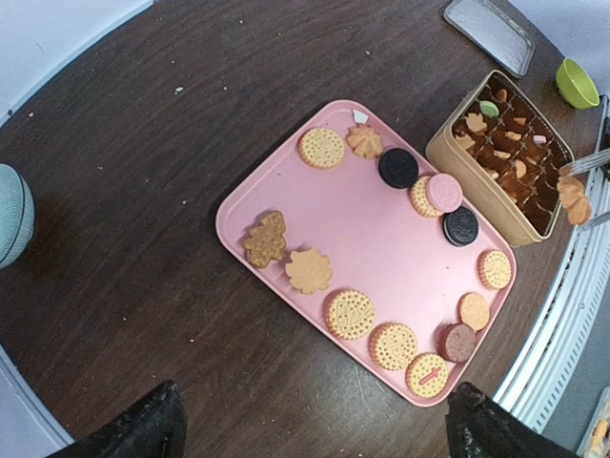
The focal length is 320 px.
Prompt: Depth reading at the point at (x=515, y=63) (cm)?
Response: approximately 45.1 cm

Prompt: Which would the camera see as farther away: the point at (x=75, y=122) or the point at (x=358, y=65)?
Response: the point at (x=358, y=65)

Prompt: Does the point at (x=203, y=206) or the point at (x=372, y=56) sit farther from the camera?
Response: the point at (x=372, y=56)

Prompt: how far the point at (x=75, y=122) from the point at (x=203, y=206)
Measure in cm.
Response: approximately 20.7 cm

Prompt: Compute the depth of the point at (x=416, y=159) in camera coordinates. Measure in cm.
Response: approximately 35.0 cm

